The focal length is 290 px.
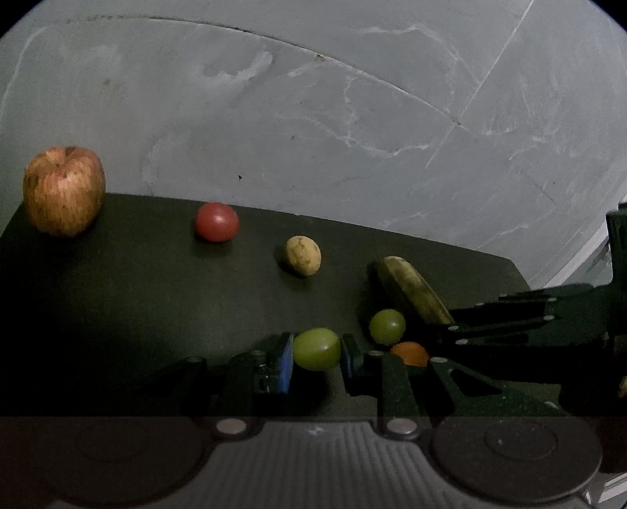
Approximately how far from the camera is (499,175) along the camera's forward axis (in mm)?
286

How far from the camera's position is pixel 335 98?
185 millimetres

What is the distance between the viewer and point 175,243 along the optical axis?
0.174 m

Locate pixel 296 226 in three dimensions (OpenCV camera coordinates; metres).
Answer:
(-0.017, -0.037, 0.234)

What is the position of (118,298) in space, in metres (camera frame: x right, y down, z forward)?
(-0.109, 0.015, 0.132)

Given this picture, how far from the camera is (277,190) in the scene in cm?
23.9

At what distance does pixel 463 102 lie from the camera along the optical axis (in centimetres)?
20.4

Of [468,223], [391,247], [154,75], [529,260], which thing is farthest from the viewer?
[529,260]

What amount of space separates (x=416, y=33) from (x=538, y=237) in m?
0.472

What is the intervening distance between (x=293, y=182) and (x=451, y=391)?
0.673 feet

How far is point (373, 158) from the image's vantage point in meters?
0.237

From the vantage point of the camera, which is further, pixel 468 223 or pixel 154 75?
pixel 468 223

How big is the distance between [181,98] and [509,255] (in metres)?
0.538

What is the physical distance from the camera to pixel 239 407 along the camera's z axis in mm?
70

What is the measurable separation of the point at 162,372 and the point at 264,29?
0.633 ft

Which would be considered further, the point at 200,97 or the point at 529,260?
the point at 529,260

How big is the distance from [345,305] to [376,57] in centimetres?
18.0

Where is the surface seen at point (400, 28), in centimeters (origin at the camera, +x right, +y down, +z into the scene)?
(5.9, -17.2, 14.6)

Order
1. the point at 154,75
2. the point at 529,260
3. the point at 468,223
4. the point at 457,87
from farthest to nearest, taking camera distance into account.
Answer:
the point at 529,260 → the point at 468,223 → the point at 457,87 → the point at 154,75

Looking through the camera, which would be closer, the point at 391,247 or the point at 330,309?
the point at 330,309

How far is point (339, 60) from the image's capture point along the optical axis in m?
0.162

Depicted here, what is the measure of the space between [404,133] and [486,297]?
0.644 feet

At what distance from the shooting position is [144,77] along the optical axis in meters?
0.133
